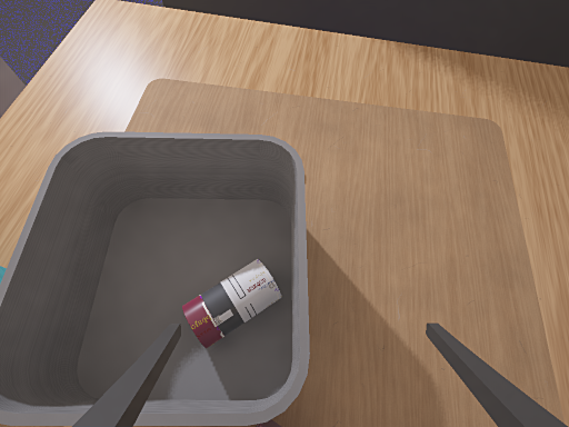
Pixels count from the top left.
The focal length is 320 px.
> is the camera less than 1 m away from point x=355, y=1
Yes.
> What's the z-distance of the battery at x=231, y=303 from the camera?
0.208 m.
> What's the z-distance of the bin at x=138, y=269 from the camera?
0.250 m.
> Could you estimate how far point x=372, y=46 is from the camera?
0.384 m.
